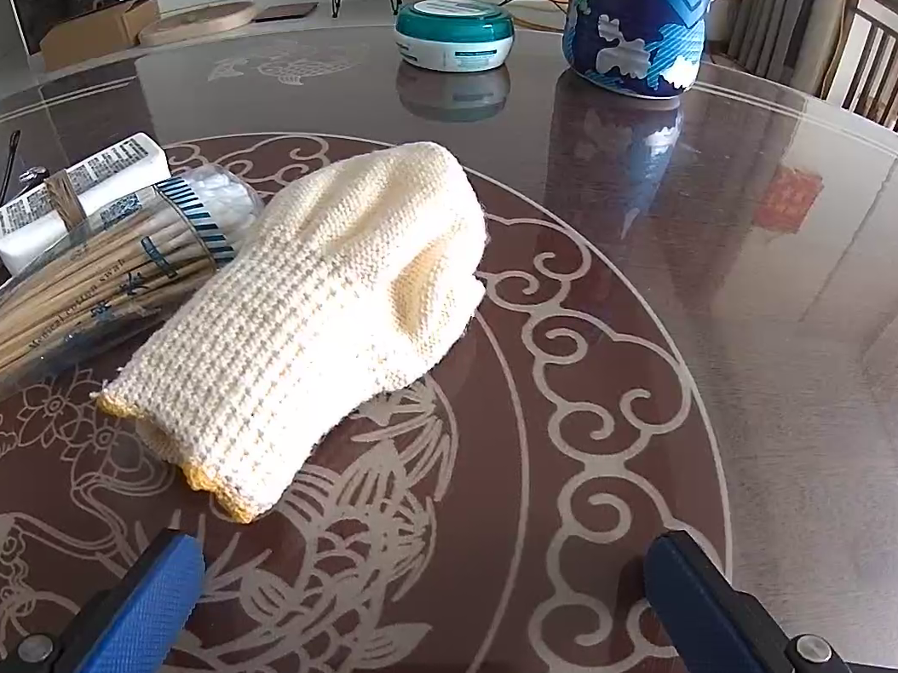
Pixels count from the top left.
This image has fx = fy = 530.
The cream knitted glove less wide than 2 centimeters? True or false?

False.

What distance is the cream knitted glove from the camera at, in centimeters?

11.6 centimeters.

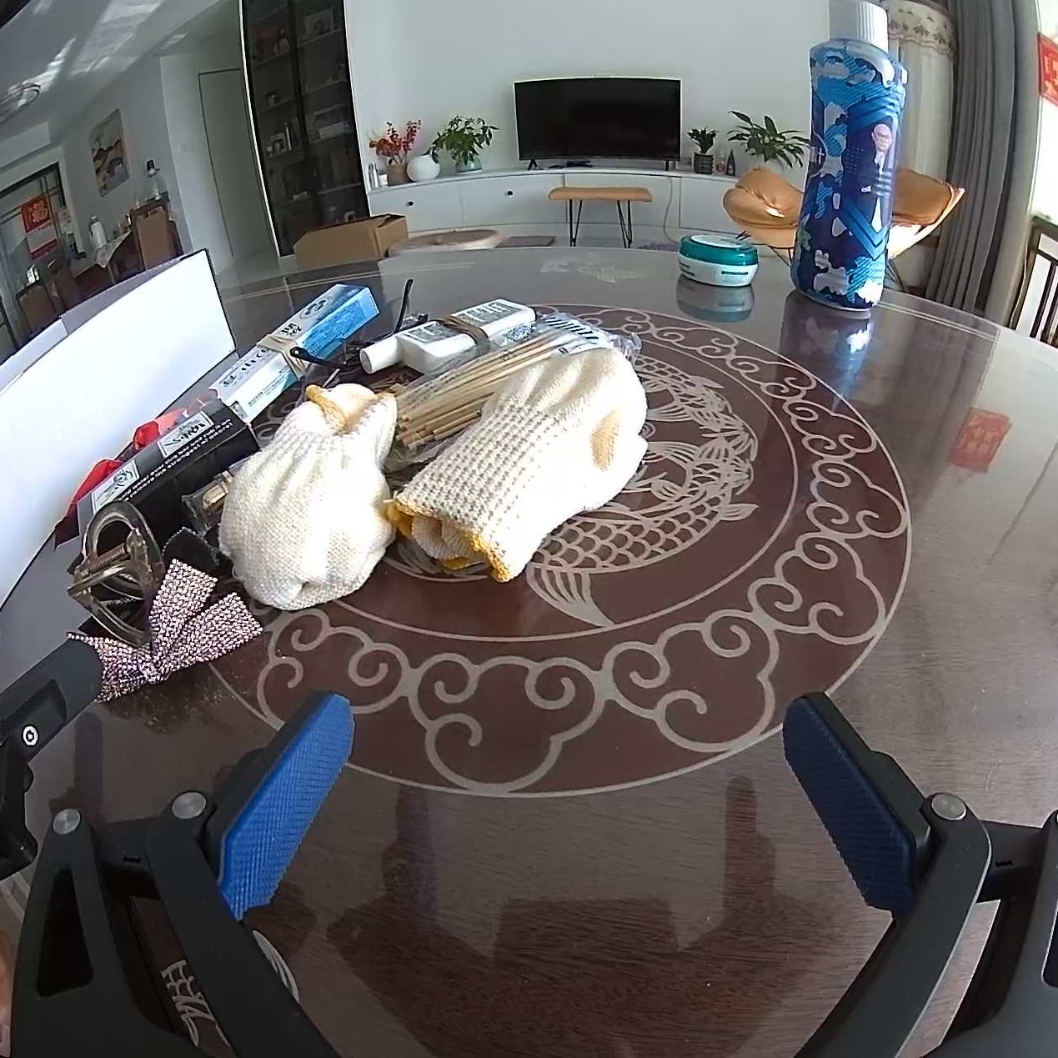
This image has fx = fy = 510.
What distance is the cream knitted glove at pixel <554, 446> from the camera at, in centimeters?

17.1 centimeters.

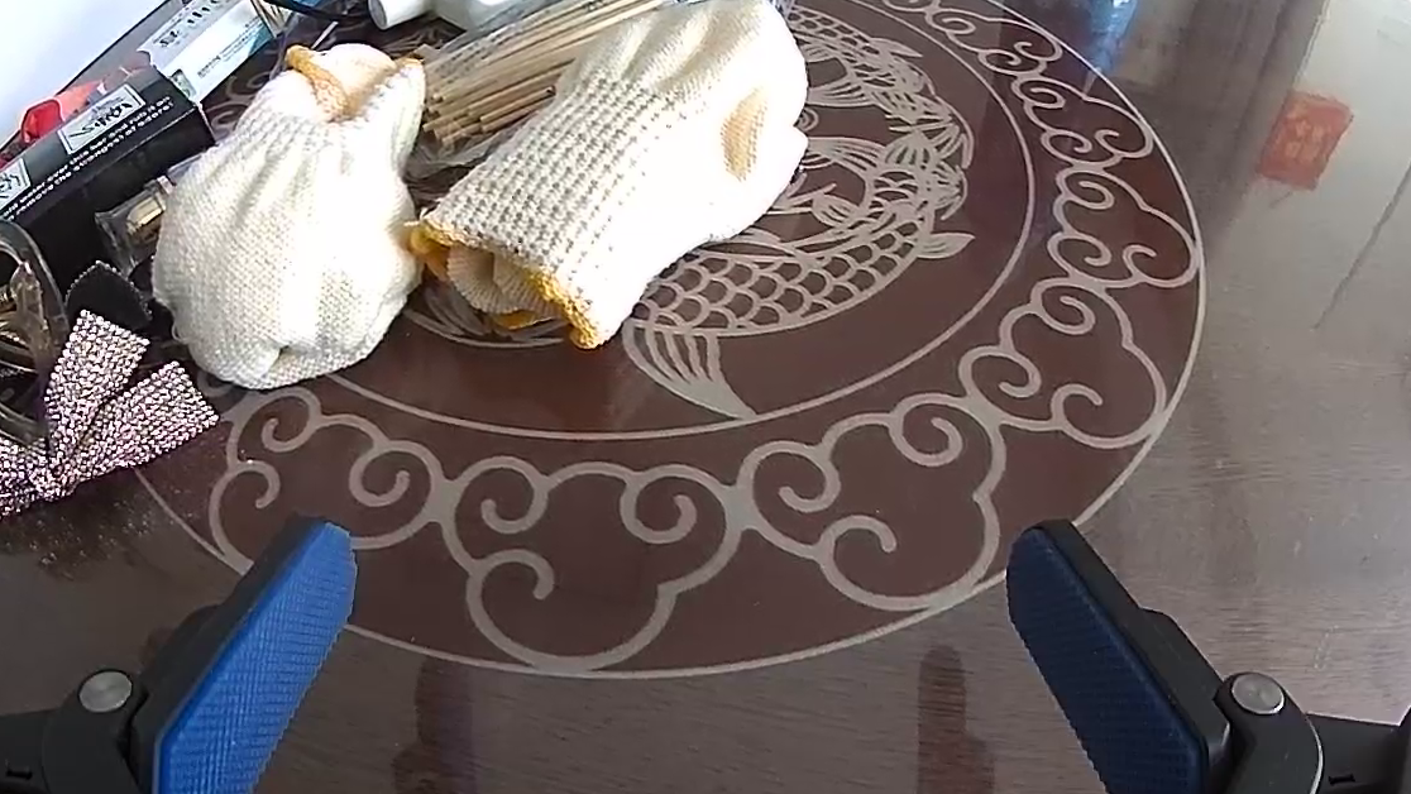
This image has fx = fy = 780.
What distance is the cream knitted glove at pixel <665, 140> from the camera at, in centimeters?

17.1 centimeters.

